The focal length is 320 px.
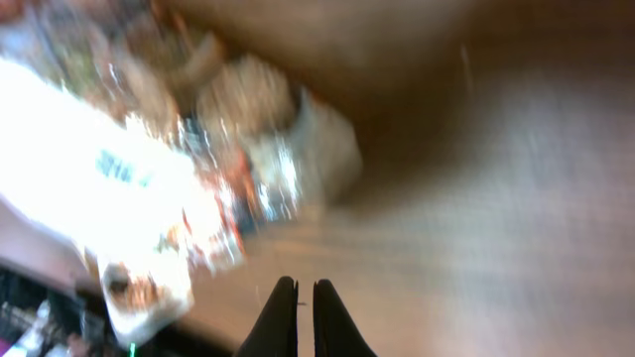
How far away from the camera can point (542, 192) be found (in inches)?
2.75

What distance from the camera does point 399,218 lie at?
0.305 ft

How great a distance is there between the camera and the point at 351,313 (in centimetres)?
14.2

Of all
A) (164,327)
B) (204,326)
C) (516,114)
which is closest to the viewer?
(516,114)

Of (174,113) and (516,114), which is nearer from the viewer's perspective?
(516,114)

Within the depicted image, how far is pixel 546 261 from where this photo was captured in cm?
8.1

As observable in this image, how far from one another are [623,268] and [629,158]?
0.105 ft

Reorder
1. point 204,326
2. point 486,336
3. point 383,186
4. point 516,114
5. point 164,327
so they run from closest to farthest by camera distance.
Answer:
point 516,114, point 383,186, point 486,336, point 204,326, point 164,327

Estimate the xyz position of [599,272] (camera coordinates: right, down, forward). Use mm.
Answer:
(69, 23, 77)

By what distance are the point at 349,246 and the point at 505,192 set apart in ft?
0.175

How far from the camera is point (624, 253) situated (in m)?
0.072

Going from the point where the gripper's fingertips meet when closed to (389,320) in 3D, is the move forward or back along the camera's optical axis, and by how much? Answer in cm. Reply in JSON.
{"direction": "forward", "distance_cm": 3.8}

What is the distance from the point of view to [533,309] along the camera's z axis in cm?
9.5

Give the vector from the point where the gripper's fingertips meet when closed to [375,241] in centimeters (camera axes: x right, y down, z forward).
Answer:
(2.0, -1.4, 0.9)

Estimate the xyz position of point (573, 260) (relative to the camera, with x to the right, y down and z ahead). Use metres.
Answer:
(0.064, 0.020, 0.078)

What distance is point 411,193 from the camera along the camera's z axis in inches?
3.38

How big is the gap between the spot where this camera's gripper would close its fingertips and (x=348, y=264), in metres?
0.027

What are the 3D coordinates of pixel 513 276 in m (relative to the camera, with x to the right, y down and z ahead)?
(0.056, 0.028, 0.089)

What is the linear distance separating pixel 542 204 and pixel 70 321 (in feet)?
1.600

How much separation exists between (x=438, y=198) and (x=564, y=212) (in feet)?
0.087

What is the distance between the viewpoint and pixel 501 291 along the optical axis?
0.095 metres

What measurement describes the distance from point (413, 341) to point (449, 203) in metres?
0.084

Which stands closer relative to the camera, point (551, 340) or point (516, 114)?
point (516, 114)

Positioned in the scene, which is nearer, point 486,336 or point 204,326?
point 486,336

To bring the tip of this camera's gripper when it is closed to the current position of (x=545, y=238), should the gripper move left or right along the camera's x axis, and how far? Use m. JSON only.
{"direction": "right", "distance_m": 0.056}

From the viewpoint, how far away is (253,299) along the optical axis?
17.8cm

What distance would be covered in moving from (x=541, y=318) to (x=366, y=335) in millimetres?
77
